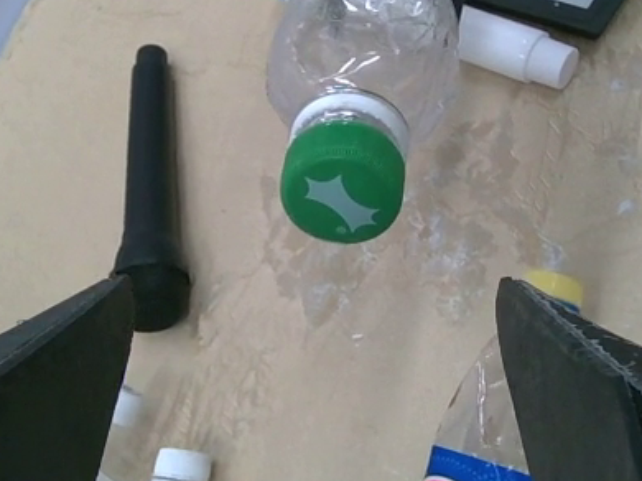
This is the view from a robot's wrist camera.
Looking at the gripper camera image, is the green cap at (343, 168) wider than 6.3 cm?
No.
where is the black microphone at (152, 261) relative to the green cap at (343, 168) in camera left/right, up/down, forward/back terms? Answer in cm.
Left: 12 cm, down: 5 cm and forward: 24 cm.
